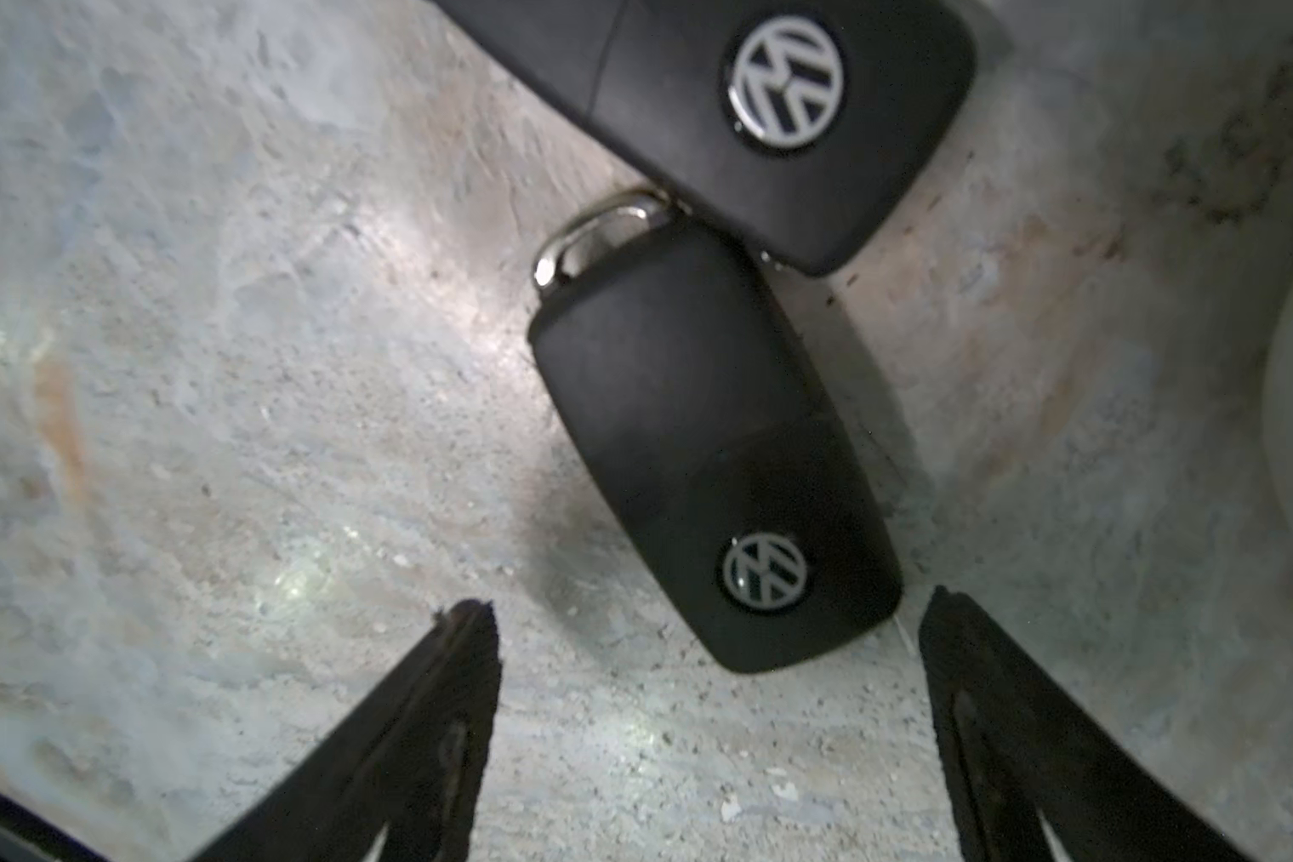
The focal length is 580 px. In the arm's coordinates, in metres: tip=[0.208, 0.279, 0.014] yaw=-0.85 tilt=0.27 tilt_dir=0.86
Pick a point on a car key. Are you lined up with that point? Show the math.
Car key: at (718, 460)
Where the gripper would land: (700, 661)
Gap right in the picture ≈ 0.003 m
Gap up in the picture ≈ 0.041 m
Picture right, in the arm's axes = (cos(yaw), sin(yaw)) = (cos(-0.85), sin(-0.85)) = (0.660, -0.751)
Picture up, in the arm's axes = (-sin(yaw), cos(yaw)) = (0.751, 0.660)
Move = gap right × picture right + gap up × picture up = 0.003 × (0.660, -0.751) + 0.041 × (0.751, 0.660) = (0.033, 0.025) m
Target = tip + move = (0.208, 0.279) + (0.033, 0.025) = (0.241, 0.304) m
Length of the move = √(0.033² + 0.025²) = 0.041 m
Lined up (within 0.02 m)? 0.041 ≥ 0.02, so no
